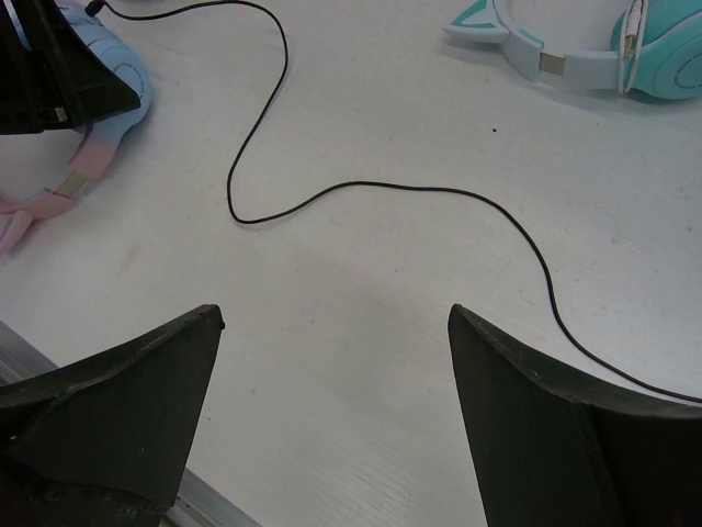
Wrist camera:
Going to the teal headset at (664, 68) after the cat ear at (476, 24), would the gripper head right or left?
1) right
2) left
1) right

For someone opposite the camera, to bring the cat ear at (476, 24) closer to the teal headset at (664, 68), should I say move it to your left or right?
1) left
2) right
1) left

